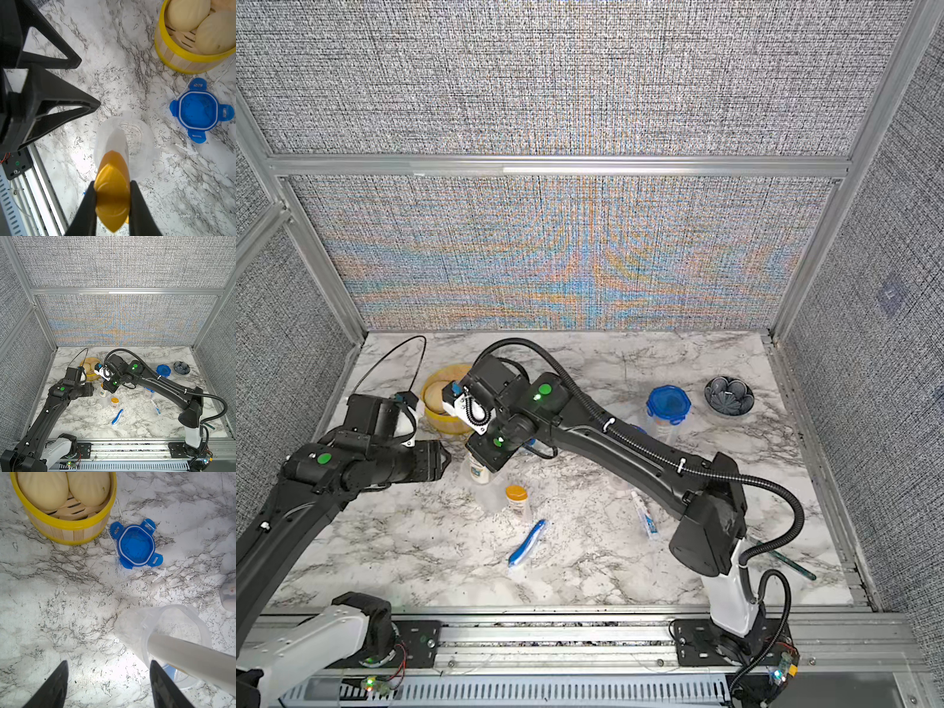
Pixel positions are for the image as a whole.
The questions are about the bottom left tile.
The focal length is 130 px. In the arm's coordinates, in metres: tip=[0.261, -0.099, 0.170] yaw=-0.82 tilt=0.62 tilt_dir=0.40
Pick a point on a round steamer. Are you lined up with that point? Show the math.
Round steamer: pixel (64, 527)
Where the gripper would land if it went straight down: (86, 630)
Error right in the image ~ -0.041 m
Error up in the image ~ 0.153 m
Image right, in the arm's axes = (cos(yaw), sin(yaw)) = (cos(-0.82), sin(-0.82)) = (0.682, -0.731)
Image up, in the arm's axes = (-sin(yaw), cos(yaw)) = (0.731, 0.682)
Move = error right * image right + error up * image up = -0.041 * (0.682, -0.731) + 0.153 * (0.731, 0.682) = (0.084, 0.134) m
Goal = tip + move = (0.261, -0.099) + (0.084, 0.134) = (0.345, 0.035) m
Distance to move = sqrt(0.084**2 + 0.134**2) = 0.158 m
Lined up (within 0.02 m)? 0.158 >= 0.02, so no
